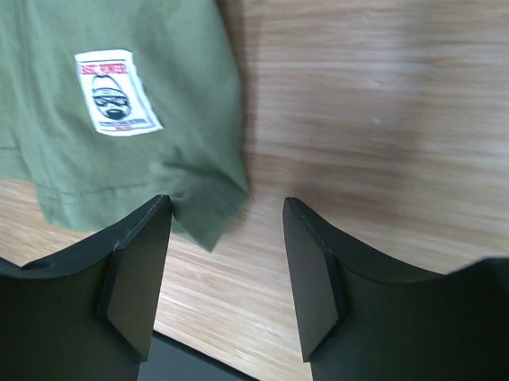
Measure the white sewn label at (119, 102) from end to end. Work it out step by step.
True size ≈ 4.0 cm
Edges: (102, 51), (130, 135)
Apparent size = sqrt((130 - 102)^2 + (135 - 51)^2) = 89 px
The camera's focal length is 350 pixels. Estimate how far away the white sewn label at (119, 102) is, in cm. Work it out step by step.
Depth = focal length * true size / apparent size = 350 * 4.0 / 89 = 15.7 cm
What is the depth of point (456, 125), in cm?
11.4
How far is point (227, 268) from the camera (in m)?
0.181
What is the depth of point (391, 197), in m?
0.130
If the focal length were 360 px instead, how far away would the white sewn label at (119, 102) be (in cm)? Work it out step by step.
Depth = focal length * true size / apparent size = 360 * 4.0 / 89 = 16.2 cm
